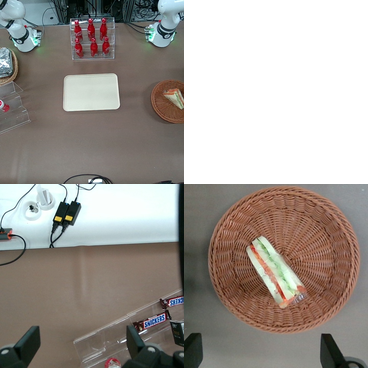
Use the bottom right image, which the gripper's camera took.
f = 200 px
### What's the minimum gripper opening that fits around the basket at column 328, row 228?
About 291 mm

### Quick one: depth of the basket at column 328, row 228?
About 398 mm

